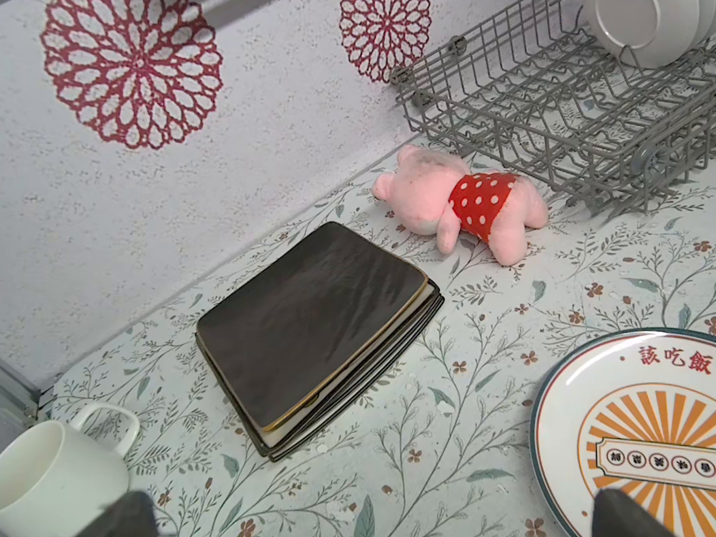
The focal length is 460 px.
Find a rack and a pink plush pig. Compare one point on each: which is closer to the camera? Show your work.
Rack: pixel (520, 95), depth ≈ 75.5 cm
Pink plush pig: pixel (442, 200), depth ≈ 52.2 cm
Comparison: 52.2 < 75.5
Answer: pink plush pig
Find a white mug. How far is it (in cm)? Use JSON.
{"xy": [57, 478], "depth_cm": 39.0}
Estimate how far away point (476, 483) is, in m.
0.345
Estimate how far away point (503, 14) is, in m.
0.829
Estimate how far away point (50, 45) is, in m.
0.543
